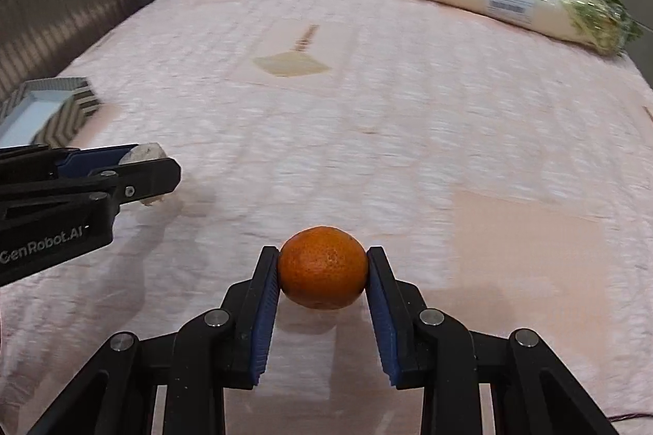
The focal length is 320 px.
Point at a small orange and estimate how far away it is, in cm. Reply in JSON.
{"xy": [324, 265], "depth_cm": 10.4}
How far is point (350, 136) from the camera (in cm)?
20.9
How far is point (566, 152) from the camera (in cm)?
17.7
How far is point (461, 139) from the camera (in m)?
0.197
